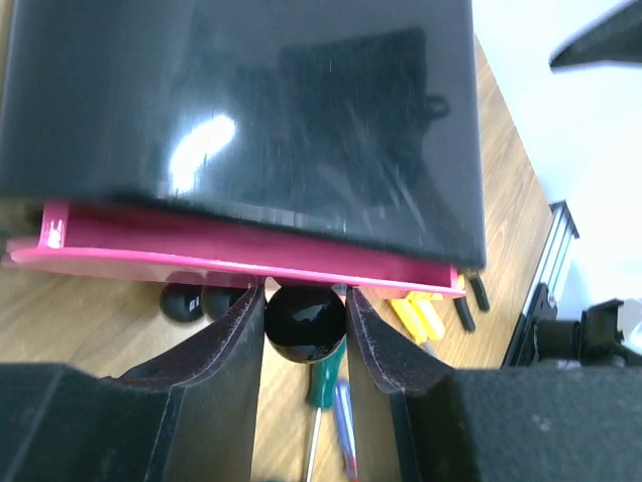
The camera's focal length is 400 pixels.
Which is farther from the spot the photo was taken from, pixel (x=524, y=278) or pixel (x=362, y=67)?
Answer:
pixel (x=524, y=278)
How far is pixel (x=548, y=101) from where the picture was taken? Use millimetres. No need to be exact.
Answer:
around 658 millimeters
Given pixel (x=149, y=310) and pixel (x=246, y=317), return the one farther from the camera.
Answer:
pixel (x=149, y=310)
